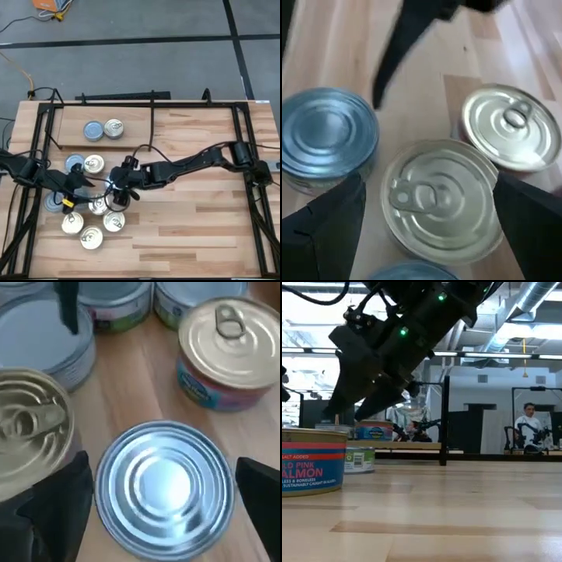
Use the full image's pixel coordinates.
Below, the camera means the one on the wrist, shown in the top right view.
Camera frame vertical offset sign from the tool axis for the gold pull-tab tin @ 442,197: down
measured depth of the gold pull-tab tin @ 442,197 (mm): 168
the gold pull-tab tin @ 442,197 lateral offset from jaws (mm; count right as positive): 14
